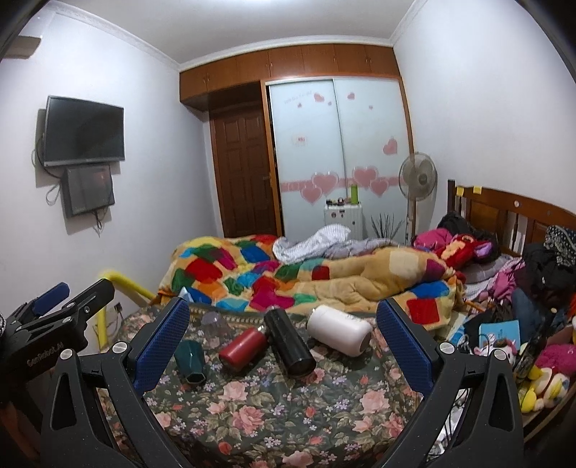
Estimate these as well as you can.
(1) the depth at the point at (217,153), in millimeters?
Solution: 2939 mm.
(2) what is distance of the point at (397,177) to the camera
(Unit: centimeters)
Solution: 214 cm.
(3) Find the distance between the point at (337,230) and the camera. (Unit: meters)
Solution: 1.28 m.
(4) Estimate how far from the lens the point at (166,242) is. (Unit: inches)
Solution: 79 in.
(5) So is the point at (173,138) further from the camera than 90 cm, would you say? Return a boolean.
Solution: True
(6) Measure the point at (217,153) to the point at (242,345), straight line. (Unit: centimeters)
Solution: 300 cm.
